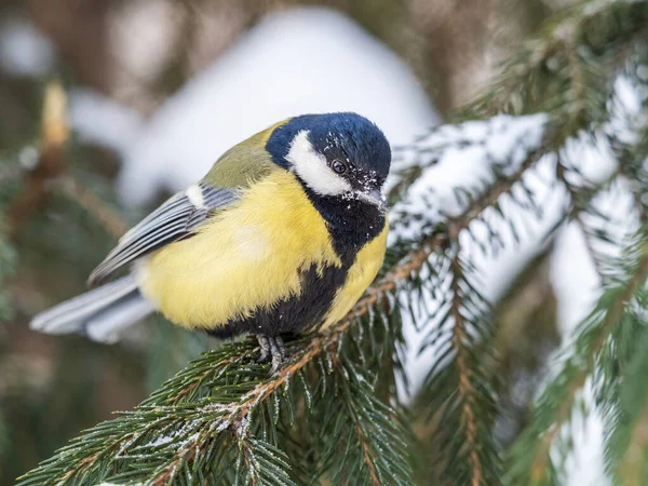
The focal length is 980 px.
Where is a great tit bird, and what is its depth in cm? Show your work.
Pixel: (252, 242)
Edges: (41, 329), (388, 171)
Size in the image = sqrt((388 - 41)^2 + (329 - 171)^2) = 381 px
Real size: about 11.8 cm
Distance = focal length * real size / size in the image = 980 * 11.8 / 381 = 30.4 cm
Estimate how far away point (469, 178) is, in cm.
32.2
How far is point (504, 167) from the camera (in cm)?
32.3
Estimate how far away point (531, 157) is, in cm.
32.2
